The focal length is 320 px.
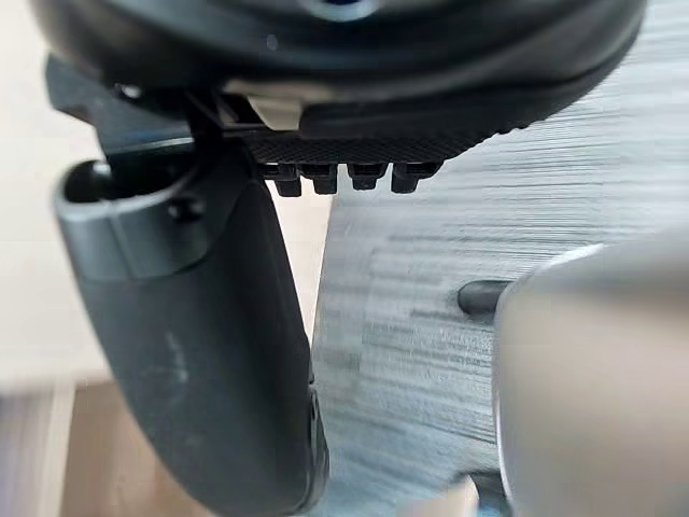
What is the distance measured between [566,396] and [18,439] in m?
0.469

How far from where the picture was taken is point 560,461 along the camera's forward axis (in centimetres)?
12.9

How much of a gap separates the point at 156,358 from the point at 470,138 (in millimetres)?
72

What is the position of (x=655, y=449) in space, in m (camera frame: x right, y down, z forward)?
(0.114, 0.070, 0.117)

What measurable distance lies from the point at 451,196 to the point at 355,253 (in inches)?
8.52

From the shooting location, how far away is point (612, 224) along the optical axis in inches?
19.62

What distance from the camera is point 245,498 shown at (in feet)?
0.248

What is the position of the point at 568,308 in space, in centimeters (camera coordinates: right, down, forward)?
(7.5, 1.6, 11.0)

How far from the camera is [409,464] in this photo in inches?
22.66

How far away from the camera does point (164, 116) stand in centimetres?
4.8

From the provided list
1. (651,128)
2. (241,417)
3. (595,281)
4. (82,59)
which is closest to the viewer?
(82,59)

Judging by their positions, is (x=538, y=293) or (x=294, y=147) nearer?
(x=294, y=147)

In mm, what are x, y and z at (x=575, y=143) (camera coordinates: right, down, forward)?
(371, -194, 531)

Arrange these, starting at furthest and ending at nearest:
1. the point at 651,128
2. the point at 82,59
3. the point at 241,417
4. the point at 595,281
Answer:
the point at 651,128 > the point at 595,281 > the point at 241,417 > the point at 82,59

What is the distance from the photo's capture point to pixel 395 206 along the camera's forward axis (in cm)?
64.6

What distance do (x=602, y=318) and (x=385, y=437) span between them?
1.804ft

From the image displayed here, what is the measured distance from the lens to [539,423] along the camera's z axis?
13.7 centimetres

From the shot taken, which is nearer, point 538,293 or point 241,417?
point 241,417

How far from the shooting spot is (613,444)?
0.123 m

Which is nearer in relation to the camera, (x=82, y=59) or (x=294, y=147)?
(x=82, y=59)

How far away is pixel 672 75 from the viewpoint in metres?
0.485

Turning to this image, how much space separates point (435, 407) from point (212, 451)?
22.69 inches

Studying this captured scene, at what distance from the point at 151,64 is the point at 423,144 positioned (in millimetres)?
53
